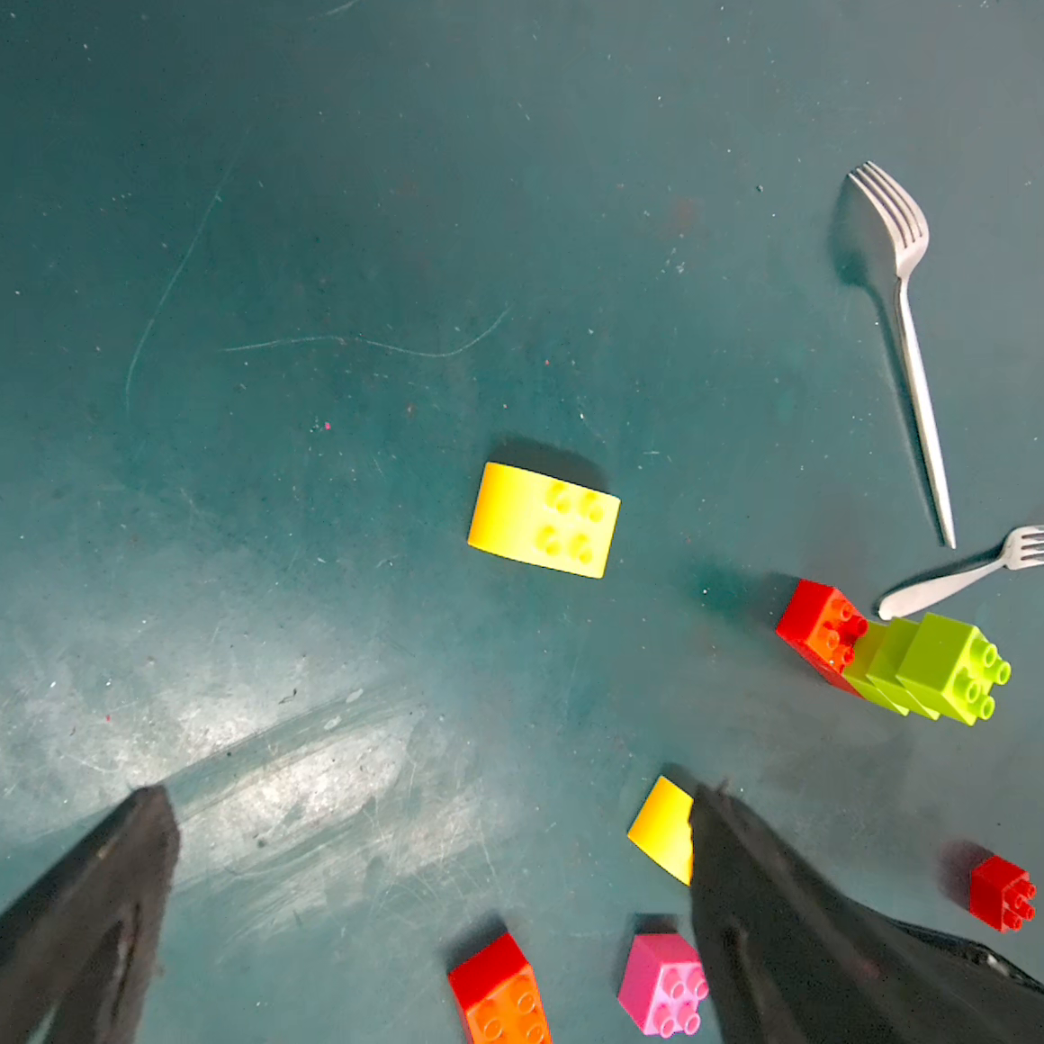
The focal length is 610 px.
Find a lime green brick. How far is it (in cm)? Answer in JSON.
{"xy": [953, 667], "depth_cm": 25.3}
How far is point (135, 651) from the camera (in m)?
0.195
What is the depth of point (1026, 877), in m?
0.420
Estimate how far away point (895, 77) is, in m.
0.317
